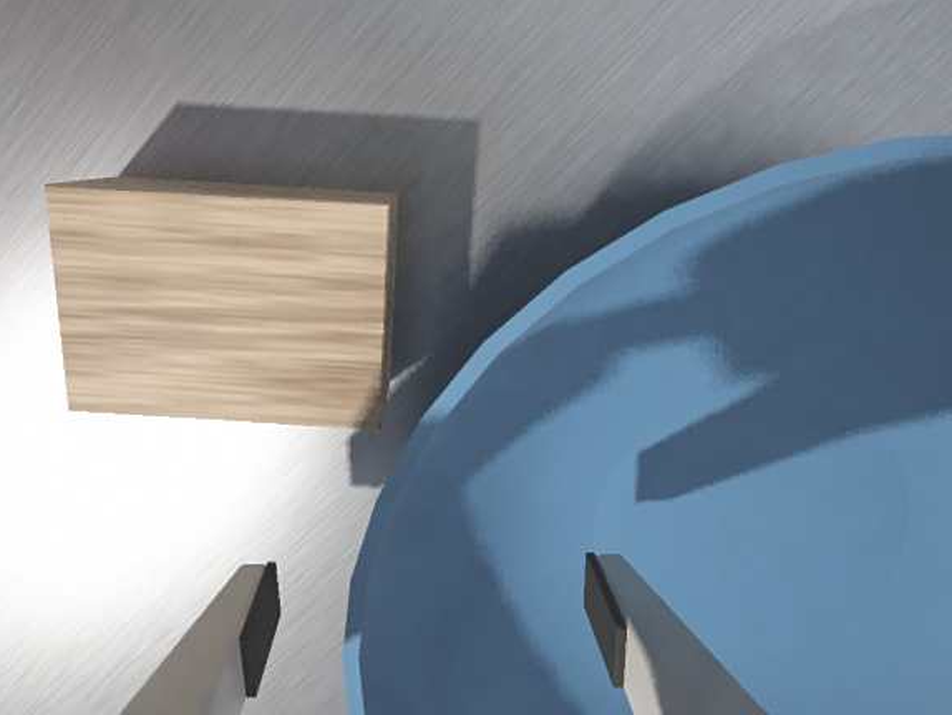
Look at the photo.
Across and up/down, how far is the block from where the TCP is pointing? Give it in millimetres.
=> 40 mm left and 62 mm up.
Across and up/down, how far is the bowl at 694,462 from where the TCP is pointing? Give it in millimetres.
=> 65 mm right and 17 mm up.
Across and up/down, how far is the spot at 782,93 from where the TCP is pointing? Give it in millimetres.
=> 75 mm right and 102 mm up.
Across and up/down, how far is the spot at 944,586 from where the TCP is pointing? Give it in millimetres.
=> 131 mm right and 17 mm down.
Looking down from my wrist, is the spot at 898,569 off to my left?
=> No.
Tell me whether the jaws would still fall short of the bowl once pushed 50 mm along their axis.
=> No.
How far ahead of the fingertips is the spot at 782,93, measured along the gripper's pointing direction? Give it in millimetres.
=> 25 mm.
